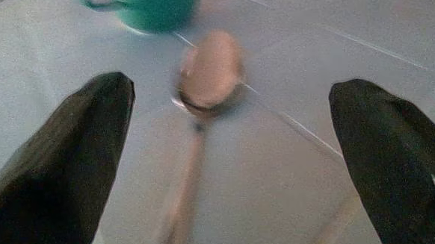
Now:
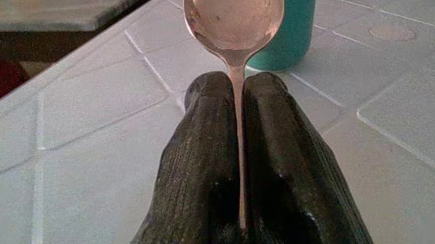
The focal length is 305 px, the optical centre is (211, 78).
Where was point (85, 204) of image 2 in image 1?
out of view
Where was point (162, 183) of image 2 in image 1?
on the gripper
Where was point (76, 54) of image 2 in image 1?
out of view
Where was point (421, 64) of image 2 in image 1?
[314, 22]
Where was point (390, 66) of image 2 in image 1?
[283, 25]
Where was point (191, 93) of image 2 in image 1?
on the gripper
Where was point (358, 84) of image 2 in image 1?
[244, 43]
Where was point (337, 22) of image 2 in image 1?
out of view
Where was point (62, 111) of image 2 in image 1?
out of view
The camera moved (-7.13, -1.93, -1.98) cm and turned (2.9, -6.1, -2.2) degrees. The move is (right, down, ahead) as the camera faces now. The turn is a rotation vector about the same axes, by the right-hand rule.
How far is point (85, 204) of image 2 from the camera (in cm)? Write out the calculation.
Same point in image 1: out of view, so can't triangulate
Estimated depth ≈ 16.9 cm
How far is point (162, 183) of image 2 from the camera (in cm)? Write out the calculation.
Same point in image 1: it moves with the camera, so can't triangulate
Estimated depth ≈ 6.0 cm
